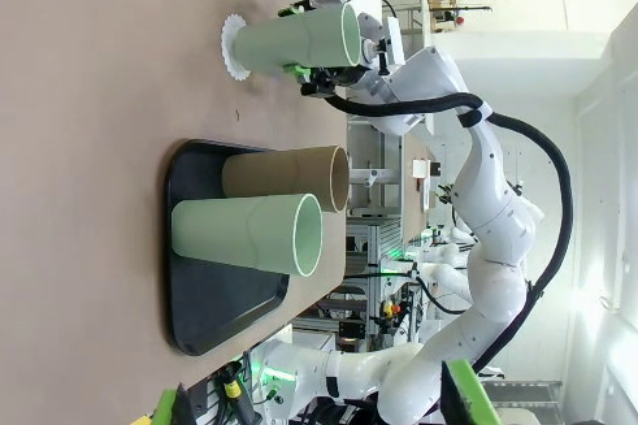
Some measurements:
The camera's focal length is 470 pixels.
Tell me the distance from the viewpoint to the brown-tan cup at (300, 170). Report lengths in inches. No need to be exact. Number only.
22

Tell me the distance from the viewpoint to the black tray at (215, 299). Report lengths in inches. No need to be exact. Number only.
24

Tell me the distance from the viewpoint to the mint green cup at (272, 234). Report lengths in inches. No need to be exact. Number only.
17

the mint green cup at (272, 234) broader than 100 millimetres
no

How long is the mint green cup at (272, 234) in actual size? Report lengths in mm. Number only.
162

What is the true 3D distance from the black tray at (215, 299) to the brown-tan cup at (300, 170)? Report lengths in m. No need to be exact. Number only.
0.21

